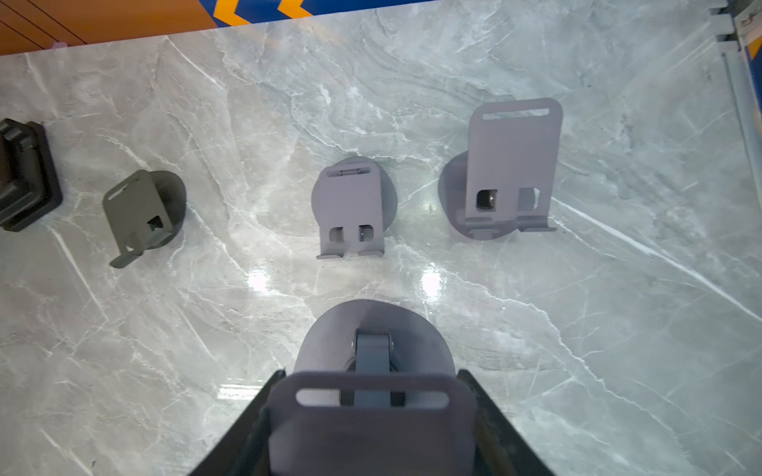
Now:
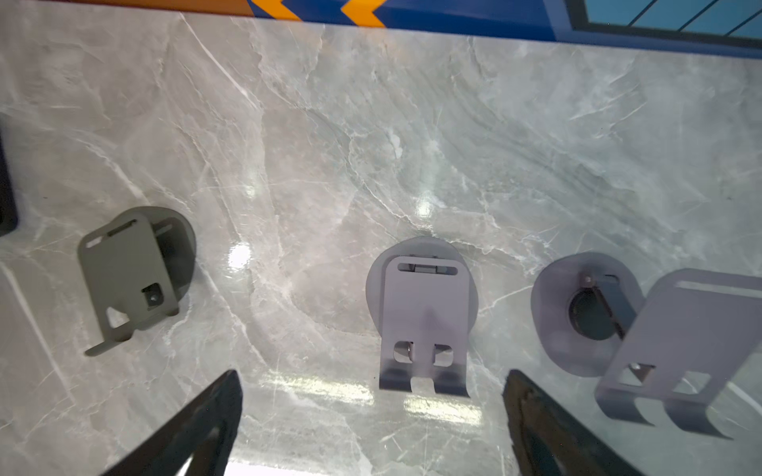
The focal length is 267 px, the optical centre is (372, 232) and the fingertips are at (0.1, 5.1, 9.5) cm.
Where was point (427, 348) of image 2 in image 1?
[354, 230]
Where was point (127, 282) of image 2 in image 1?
[137, 218]
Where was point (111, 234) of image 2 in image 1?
[124, 188]
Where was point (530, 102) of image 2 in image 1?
[424, 46]
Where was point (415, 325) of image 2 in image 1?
[343, 214]
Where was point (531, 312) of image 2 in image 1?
[439, 198]
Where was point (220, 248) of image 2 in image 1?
[203, 192]
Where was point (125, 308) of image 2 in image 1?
[137, 236]
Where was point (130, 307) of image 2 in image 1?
[140, 235]
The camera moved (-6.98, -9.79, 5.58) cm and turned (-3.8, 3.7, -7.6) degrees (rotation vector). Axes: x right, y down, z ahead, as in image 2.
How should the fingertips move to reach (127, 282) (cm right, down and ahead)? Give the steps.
In image 1: (137, 218)
Lens distortion: small
Corrected for the turn = (137, 218) rotated by (3.8, -3.7, 7.6) degrees = (107, 164)
Disparity in y = 164 − 282 = -118 px
Pixels from centre = 164 − 232 = -68 px
Depth = (focal length × move down − pixels from centre × move ahead) / disparity = (267 × (-9.79) − (-68) × 5.58) / (-118) = (-2613.93 − (-379.44)) / (-118) = -2234.49 / (-118) = 18.9 cm
Right of the camera ≈ -17.4 cm
Down from the camera ≈ 3.3 cm
From the fingertips = (right, down, depth) − fingertips = (-17.4, 3.3, 18.9) − (0.1, 5.1, 9.5) = (-17.5, -1.8, 9.4) cm
Between the fingers? no
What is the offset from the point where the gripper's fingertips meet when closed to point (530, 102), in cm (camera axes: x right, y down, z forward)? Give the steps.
In image 1: (424, 46)
Lens distortion: small
Corrected for the turn = (424, 46) rotated by (3.8, -3.7, 7.6) degrees = (435, 29)
Disparity in x = 435 − 530 = -95 px
Pixels from centre = 435 − 372 = 63 px
Depth = (focal length × move right − pixels from centre × move ahead) / disparity = (267 × (-6.98) − 63 × 5.58) / (-95) = (-1863.66 − 351.54) / (-95) = -2215.2 / (-95) = 23.3 cm
Right of the camera ≈ 13.8 cm
Down from the camera ≈ -10.5 cm
From the fingertips = (right, down, depth) − fingertips = (13.8, -10.5, 23.3) − (0.1, 5.1, 9.5) = (13.7, -15.6, 13.8) cm
Between the fingers? no
